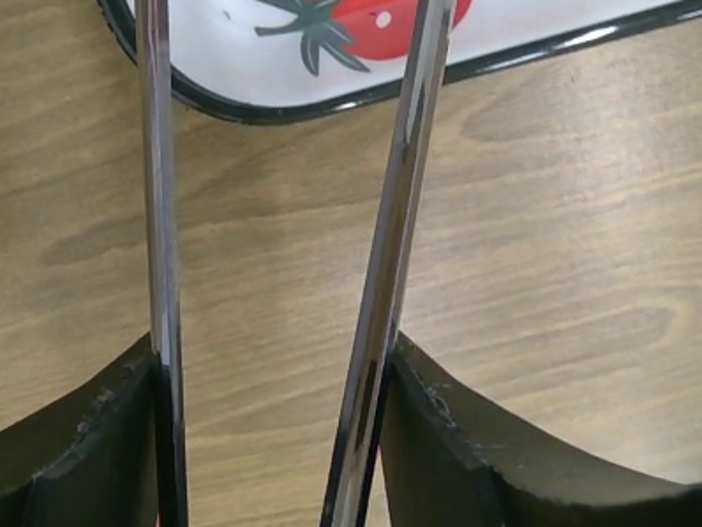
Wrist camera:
pixel x=134, y=353 depth value - 12.6 cm
pixel x=471, y=71 distance from viewpoint - 18.0 cm
measured depth of pixel x=104, y=376 - 11.2 cm
pixel x=212, y=242 distance from lens - 21.1 cm
3D distance between pixel x=104, y=376 and pixel x=463, y=185 - 12.9 cm
depth at pixel x=207, y=446 - 23.8 cm
camera depth of pixel x=284, y=212 - 20.9 cm
